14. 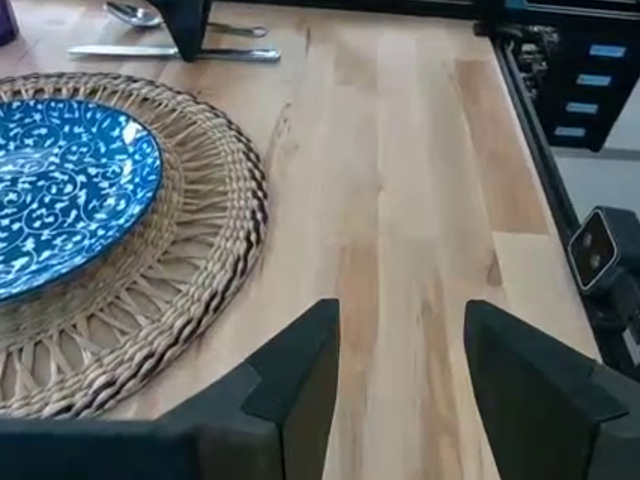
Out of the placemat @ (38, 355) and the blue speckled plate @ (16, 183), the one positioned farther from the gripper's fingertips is the blue speckled plate.
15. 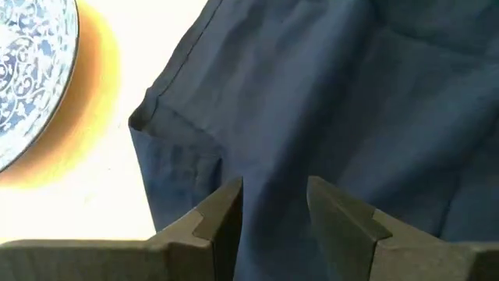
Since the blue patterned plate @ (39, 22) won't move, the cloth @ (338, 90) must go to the left in the image to meet it.
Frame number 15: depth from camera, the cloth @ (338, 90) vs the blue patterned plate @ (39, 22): closer
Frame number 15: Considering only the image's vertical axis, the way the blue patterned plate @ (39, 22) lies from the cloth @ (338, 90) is up.
